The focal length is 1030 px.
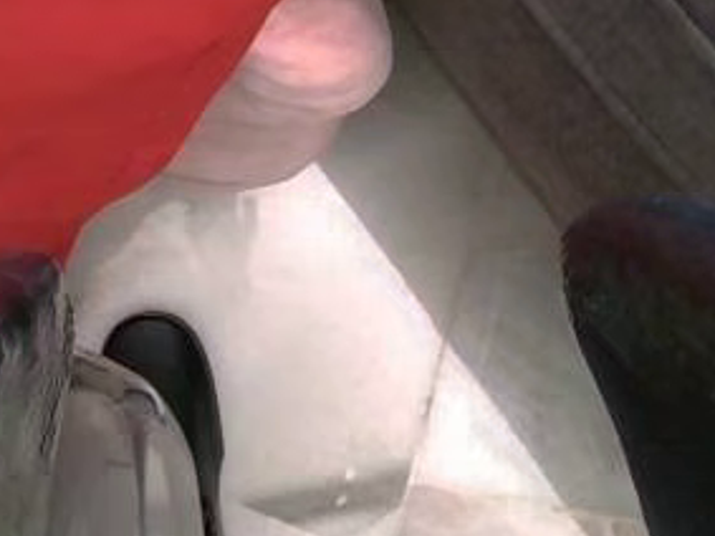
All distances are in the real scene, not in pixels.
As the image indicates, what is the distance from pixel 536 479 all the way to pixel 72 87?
20.20 inches

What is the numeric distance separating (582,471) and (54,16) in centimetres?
54.4

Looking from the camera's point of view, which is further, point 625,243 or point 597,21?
point 597,21

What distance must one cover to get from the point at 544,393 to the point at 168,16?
1.646 ft

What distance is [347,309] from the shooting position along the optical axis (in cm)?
63.9

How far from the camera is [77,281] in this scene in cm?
60.8

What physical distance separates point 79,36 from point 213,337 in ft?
1.428

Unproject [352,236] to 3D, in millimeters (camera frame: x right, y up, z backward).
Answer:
(-5, 20, -634)

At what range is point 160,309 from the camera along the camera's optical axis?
2.036 ft

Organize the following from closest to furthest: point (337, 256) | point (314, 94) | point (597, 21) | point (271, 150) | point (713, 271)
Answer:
point (713, 271)
point (597, 21)
point (314, 94)
point (271, 150)
point (337, 256)

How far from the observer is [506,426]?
663 mm

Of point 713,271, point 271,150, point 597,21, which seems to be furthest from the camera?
point 271,150

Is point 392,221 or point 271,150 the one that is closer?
point 271,150

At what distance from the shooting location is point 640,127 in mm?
278

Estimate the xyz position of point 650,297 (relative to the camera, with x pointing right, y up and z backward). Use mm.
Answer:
(24, -2, -89)

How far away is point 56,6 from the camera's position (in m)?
0.197

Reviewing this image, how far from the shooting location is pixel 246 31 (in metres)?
0.222

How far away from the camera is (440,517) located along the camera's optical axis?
0.663 m

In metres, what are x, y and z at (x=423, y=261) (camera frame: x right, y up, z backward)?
(0.038, 0.005, -0.643)

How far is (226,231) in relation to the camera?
0.621 meters

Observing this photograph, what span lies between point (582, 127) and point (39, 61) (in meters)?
0.157

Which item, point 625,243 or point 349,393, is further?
point 349,393

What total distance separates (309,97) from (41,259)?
0.768 feet
